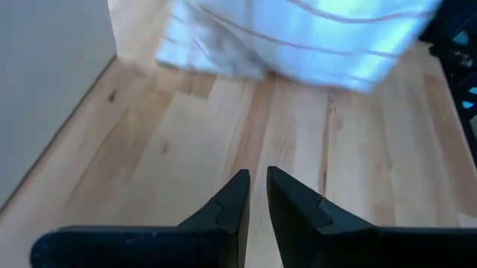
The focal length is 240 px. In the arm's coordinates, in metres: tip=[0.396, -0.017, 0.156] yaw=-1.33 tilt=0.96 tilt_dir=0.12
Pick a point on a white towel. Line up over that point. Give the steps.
White towel: pixel (299, 37)
Where the gripper would land: (224, 245)
Gap right in the picture ≈ 0.079 m
Gap up in the picture ≈ 0.233 m
Picture right, in the arm's axes = (cos(yaw), sin(yaw)) = (cos(-1.33), sin(-1.33)) = (0.238, -0.971)
Picture up, in the arm's axes = (-sin(yaw), cos(yaw)) = (0.971, 0.238)
Move = gap right × picture right + gap up × picture up = 0.079 × (0.238, -0.971) + 0.233 × (0.971, 0.238) = (0.245, -0.021) m
New position = tip + move = (0.396, -0.017) + (0.245, -0.021) = (0.641, -0.038) m
Length of the move = √(0.245² + (-0.021)²) = 0.246 m
Lined up to begin with (within 0.02 m)? 0.246 ≥ 0.02, so no
